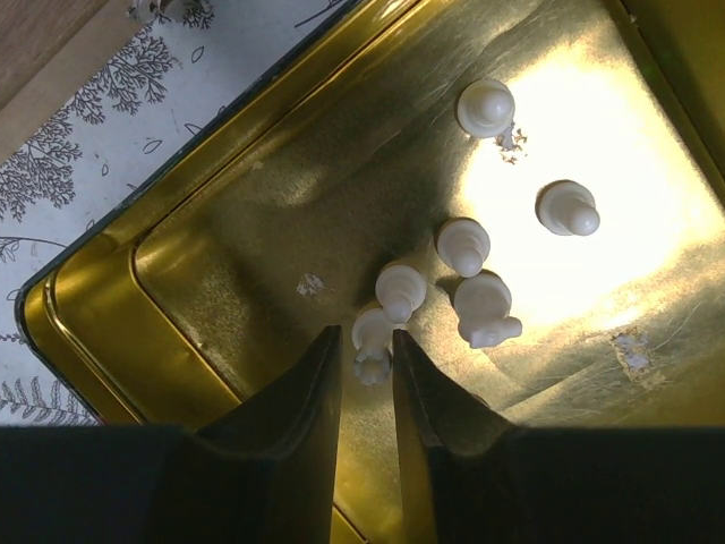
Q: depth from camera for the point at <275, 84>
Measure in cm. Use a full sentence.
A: The estimated depth of the point at <275, 84> from the camera is 10.3cm.
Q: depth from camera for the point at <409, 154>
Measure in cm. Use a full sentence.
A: The estimated depth of the point at <409, 154> from the camera is 14.7cm.
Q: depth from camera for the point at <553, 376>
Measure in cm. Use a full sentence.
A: The estimated depth of the point at <553, 376> from the camera is 16.1cm.
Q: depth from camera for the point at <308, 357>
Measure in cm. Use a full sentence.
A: The estimated depth of the point at <308, 357> from the camera is 11.3cm.
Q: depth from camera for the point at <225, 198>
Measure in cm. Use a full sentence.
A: The estimated depth of the point at <225, 198> from the camera is 15.9cm.
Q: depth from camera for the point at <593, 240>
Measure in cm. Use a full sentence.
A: The estimated depth of the point at <593, 240> from the camera is 14.7cm.
